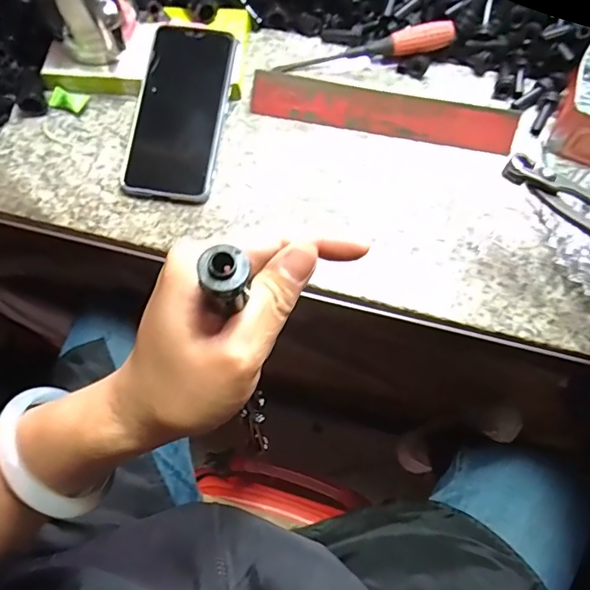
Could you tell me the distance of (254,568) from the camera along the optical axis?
0.342 m

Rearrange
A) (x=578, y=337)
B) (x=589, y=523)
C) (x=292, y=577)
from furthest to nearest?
(x=589, y=523) → (x=578, y=337) → (x=292, y=577)

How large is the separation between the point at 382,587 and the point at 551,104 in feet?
1.512

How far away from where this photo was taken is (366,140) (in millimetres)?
424

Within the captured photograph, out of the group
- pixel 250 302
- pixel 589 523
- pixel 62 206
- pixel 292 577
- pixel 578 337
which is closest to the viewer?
pixel 250 302

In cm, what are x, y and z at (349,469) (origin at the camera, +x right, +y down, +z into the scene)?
(11.8, 37.9, 102.6)

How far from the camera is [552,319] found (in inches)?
14.15

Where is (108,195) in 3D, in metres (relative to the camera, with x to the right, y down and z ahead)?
(-0.157, -0.084, 0.401)

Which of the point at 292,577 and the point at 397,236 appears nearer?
the point at 292,577

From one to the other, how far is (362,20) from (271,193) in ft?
0.689

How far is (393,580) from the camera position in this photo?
0.428 metres

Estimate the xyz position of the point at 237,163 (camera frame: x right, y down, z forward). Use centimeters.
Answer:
(-5.0, -11.4, 41.3)

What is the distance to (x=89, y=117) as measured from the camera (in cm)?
43.2

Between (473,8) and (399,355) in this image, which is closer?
(473,8)

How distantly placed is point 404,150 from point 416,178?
0.103 ft

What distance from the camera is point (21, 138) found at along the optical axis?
1.388ft

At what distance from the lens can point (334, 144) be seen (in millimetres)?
423

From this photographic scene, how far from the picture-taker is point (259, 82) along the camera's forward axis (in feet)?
1.389

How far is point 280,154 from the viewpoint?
419mm

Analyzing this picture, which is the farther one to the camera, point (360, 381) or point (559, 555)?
point (360, 381)

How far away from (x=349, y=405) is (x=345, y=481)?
164 millimetres

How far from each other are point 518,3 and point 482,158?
155 millimetres

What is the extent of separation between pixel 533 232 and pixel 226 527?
13.54 inches
